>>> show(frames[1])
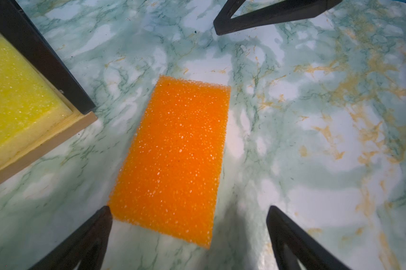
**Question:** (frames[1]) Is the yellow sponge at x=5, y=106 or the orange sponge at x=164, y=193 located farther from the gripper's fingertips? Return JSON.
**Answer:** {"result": "yellow sponge"}

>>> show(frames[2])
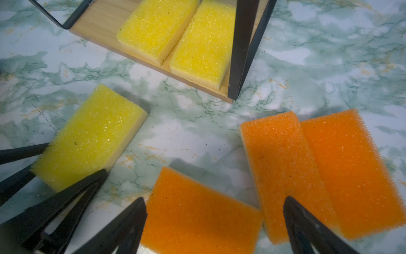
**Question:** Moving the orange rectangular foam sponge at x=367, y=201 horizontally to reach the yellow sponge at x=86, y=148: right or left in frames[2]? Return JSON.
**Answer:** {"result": "left"}

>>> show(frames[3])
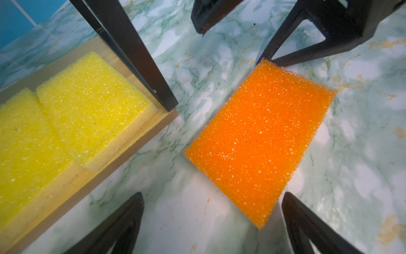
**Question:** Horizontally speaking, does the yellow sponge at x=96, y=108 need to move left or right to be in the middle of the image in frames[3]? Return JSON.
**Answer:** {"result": "right"}

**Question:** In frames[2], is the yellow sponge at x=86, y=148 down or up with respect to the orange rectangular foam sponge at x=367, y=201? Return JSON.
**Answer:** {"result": "up"}

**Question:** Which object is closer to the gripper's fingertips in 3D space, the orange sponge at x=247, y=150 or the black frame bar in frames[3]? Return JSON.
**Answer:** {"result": "orange sponge"}

